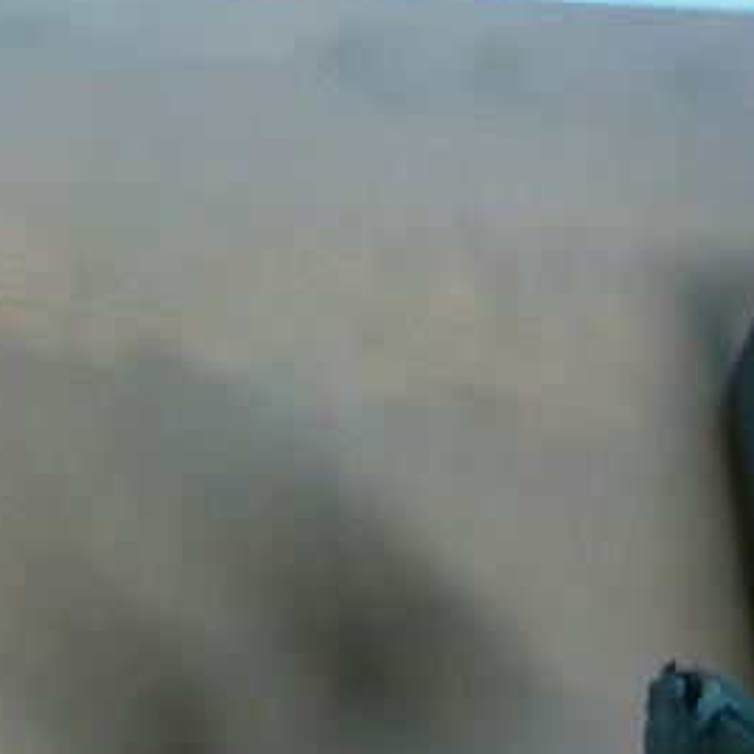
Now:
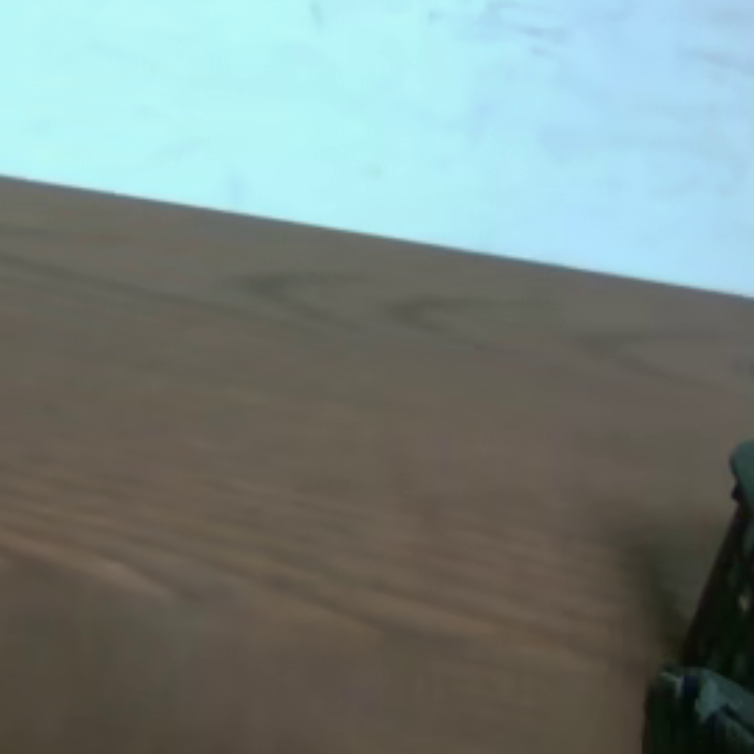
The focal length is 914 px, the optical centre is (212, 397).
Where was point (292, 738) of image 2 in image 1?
[377, 484]
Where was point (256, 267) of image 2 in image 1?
[329, 31]
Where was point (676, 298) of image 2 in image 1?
out of view
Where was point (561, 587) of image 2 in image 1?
[623, 335]
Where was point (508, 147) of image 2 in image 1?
out of view
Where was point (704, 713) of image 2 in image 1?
on the gripper
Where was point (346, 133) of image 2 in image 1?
out of view
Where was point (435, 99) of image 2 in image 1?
out of view
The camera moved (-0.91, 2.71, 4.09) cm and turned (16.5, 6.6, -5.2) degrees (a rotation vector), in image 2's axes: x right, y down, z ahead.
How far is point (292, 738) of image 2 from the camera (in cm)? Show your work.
Same point in image 1: (377, 484)
Lens distortion: small
Corrected for the turn = (377, 484) rotated by (-16.5, -6.6, 5.2) degrees = (256, 773)
Parallax in x = 256 - 292 = -36 px
Pixels from centre = 256 - 212 = 44 px
Depth = (focal length * move right - pixels from centre * move ahead) / parallax = (914 * (-0.91) - 44 * 4.09) / (-36) = (-831.74 - 179.96) / (-36) = -1011.7 / (-36) = 28.1 cm
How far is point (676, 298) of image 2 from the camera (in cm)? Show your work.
Same point in image 1: out of view, so can't triangulate
Estimated depth ≈ 58.4 cm
